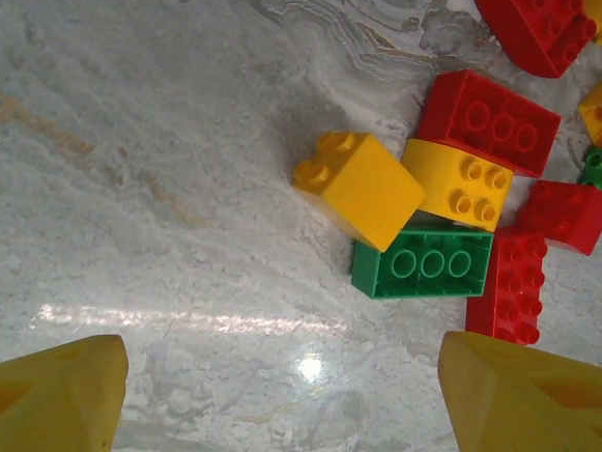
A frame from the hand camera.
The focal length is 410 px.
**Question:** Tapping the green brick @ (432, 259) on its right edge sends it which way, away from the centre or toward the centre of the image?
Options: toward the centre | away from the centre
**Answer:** toward the centre

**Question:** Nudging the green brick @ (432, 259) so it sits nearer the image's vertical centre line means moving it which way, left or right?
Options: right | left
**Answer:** left

